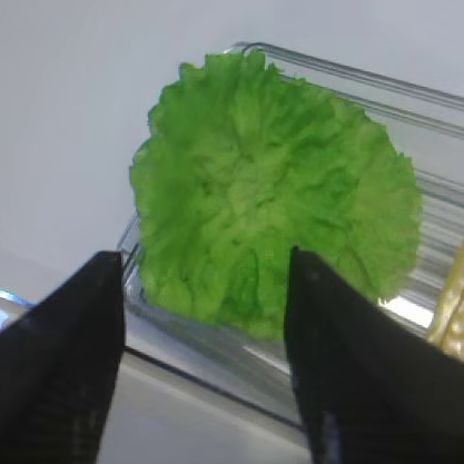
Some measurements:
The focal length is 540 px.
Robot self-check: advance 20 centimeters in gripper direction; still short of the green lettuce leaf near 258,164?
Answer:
no
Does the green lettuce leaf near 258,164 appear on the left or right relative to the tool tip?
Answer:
right
